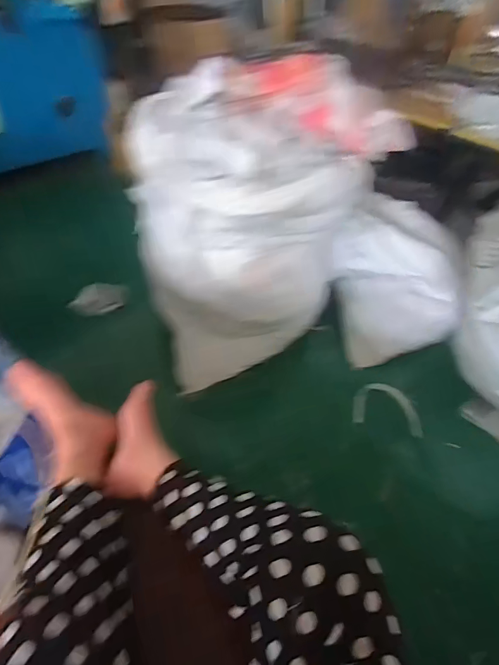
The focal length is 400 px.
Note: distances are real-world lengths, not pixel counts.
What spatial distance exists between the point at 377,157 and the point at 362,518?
149.8 centimetres

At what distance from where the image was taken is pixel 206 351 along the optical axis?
1.704 meters

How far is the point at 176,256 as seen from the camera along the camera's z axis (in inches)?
62.35

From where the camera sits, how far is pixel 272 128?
4.714ft

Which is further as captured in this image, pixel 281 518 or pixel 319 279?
pixel 319 279

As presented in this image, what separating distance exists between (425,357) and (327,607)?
157.4 cm

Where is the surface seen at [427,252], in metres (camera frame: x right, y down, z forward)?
(0.709, -0.307, 1.599)

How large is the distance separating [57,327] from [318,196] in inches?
57.82

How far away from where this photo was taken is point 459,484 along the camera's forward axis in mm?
1709

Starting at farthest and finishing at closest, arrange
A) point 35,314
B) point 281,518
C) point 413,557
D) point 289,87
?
point 35,314, point 413,557, point 289,87, point 281,518

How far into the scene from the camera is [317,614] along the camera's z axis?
1.155 ft

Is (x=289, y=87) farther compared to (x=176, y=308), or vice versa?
(x=176, y=308)

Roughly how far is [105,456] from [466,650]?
1.601m

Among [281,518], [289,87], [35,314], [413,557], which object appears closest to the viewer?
[281,518]

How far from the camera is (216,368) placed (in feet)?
5.646

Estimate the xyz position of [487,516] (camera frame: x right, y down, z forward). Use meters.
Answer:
(1.058, 0.817, 1.626)

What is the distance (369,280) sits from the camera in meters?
1.757

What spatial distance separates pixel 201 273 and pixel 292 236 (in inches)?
15.34

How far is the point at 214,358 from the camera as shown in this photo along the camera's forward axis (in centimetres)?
171.9

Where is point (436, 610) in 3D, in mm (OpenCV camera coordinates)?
(755, 1119, 1430)

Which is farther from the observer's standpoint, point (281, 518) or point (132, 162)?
point (132, 162)

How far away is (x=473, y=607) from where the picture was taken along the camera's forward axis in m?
1.342

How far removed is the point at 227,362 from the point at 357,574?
55.01 inches
